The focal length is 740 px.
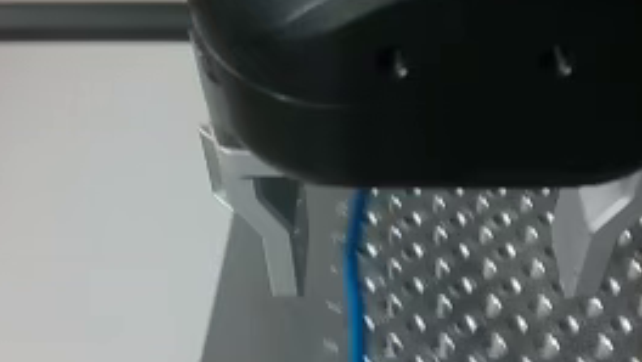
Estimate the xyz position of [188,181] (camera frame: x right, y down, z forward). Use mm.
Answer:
(-68, 0, 391)

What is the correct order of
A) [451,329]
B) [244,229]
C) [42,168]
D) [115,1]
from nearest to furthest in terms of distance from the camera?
[451,329], [244,229], [42,168], [115,1]

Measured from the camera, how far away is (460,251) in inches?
12.35

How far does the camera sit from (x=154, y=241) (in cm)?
35.4

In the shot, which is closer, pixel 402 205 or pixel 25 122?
pixel 402 205

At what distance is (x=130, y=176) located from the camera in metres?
0.398

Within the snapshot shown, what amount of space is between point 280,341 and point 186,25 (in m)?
0.310

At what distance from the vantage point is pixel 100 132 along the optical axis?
43.3cm

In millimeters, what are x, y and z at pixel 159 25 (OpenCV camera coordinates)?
(-111, -107, 536)

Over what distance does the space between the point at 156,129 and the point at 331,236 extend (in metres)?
0.153

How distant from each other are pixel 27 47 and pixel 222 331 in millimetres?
324

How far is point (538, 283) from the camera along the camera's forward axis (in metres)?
0.296

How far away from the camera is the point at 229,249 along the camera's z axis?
32.4 cm

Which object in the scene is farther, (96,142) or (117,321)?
(96,142)

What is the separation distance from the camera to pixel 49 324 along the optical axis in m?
0.313

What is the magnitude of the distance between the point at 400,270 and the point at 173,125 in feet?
0.606

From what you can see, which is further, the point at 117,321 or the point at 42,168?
the point at 42,168

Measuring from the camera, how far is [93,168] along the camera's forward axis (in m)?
0.404

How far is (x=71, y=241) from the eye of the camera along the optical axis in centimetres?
35.8

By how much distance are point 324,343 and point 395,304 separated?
0.034 metres

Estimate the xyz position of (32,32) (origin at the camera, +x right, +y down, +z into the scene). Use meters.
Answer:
(-0.199, -0.102, 0.544)

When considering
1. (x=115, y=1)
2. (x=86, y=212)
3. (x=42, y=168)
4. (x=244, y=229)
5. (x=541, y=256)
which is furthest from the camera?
(x=115, y=1)
